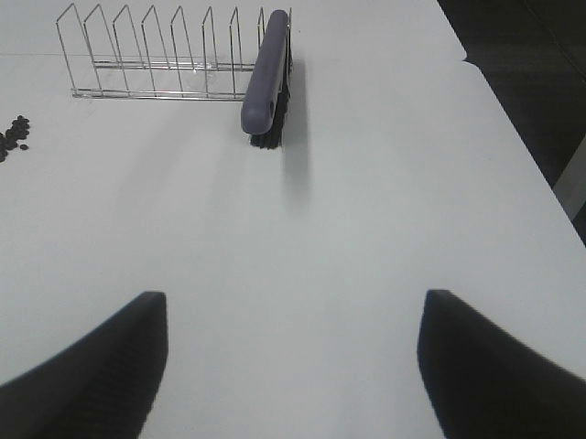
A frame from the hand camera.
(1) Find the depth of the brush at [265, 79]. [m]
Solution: Around 0.473 m
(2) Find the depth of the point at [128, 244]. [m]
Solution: Around 0.451 m
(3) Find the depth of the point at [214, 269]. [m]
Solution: Around 0.431 m
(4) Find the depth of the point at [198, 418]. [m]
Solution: Around 0.336 m
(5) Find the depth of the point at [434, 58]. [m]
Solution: Around 0.730 m
